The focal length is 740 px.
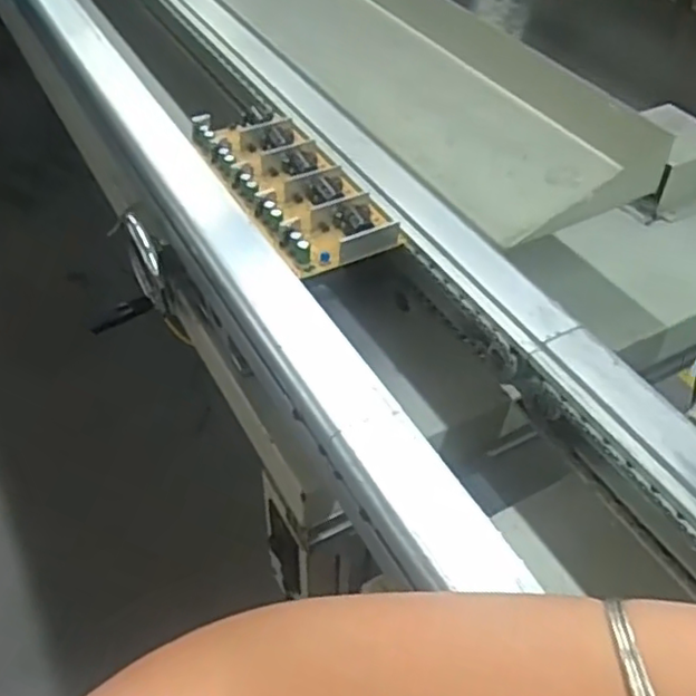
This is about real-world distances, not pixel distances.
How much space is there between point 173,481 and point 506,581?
1040mm

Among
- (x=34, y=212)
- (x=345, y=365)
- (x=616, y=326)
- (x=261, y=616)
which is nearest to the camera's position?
(x=261, y=616)

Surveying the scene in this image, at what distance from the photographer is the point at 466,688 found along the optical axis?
27.7 centimetres

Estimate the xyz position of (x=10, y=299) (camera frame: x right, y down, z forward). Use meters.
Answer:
(-0.795, -0.114, 1.737)

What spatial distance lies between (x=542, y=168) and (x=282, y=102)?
0.25 meters

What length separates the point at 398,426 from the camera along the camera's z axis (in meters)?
0.43

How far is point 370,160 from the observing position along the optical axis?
61.9 centimetres

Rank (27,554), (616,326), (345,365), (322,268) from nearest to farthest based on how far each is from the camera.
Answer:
(345,365) < (322,268) < (616,326) < (27,554)

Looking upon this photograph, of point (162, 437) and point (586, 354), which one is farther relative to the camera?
point (162, 437)

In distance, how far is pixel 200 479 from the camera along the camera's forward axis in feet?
4.39

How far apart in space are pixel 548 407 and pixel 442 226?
6.56 inches

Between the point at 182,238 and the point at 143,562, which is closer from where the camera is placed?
the point at 182,238

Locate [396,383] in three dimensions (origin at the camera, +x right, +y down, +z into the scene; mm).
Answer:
(39, 28, 598)

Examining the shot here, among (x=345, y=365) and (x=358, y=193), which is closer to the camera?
(x=345, y=365)

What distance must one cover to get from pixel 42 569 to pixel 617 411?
1.05 m

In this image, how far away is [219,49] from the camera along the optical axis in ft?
2.54

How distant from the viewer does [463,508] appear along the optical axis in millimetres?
394

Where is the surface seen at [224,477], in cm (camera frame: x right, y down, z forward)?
(-22.7, 23.9, 135.6)

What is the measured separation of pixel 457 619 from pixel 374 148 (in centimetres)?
44.2

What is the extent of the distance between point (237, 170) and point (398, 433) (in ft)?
0.92

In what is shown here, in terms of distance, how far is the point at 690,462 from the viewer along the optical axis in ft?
1.34

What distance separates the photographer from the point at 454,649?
28.0cm

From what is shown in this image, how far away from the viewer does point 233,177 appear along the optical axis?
591 millimetres
